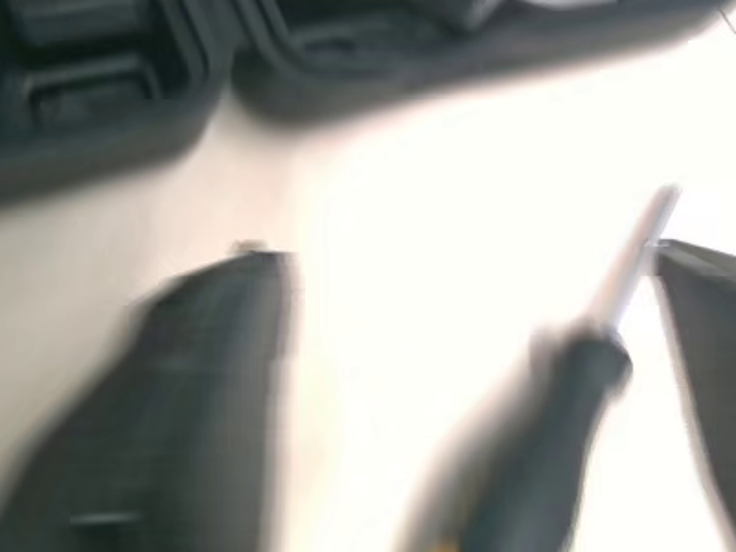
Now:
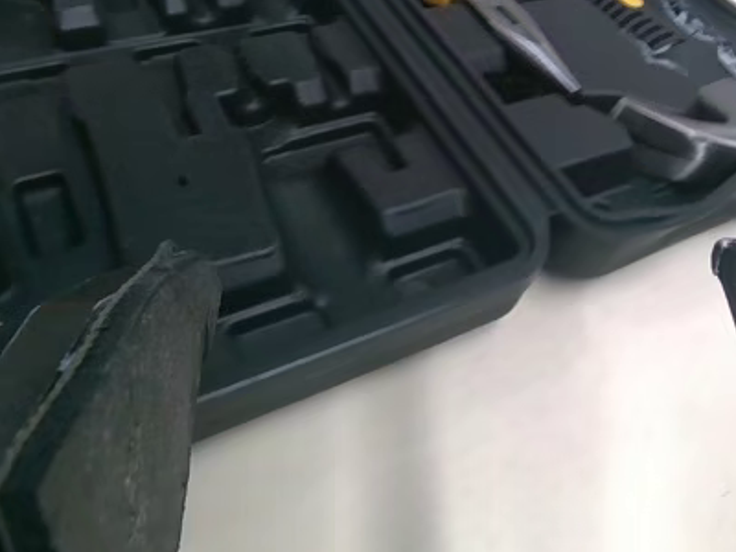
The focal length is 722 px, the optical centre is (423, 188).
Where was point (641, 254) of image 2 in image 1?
[362, 107]
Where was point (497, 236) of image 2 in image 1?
[175, 63]
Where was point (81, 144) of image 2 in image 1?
out of view
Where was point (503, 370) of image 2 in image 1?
[148, 229]
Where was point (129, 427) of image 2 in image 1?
on the gripper
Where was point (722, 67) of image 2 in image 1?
out of view
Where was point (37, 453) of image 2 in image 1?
on the gripper
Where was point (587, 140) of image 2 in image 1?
out of view
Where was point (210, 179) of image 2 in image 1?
out of view
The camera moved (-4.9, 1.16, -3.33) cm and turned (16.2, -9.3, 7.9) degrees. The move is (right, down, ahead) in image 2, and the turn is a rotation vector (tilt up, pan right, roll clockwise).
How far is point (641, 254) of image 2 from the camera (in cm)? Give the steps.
Same point in image 1: (362, 107)
Lens distortion: small
Without the rotation = (362, 107) rotated by (-16.2, 9.3, -7.9) degrees = (483, 314)
Shift in x = 483 - 641 = -158 px
Pixels from centre = 483 - 423 = 60 px
Depth = (focal length * move right - pixels from centre * move ahead) / shift = (722 * (-4.9) - 60 * (-3.33)) / (-158) = (-3537.8 - (-199.8)) / (-158) = -3338 / (-158) = 21.1 cm
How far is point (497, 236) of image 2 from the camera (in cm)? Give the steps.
Same point in image 1: (175, 63)
Lens distortion: small
Without the rotation = (175, 63) rotated by (-16.2, 9.3, -7.9) degrees = (301, 295)
Shift in x = 301 - 497 = -196 px
Pixels from centre = 301 - 423 = -122 px
Depth = (focal length * move right - pixels from centre * move ahead) / shift = (722 * (-4.9) - (-122) * (-3.33)) / (-196) = (-3537.8 - 406.26) / (-196) = -3944.06 / (-196) = 20.1 cm
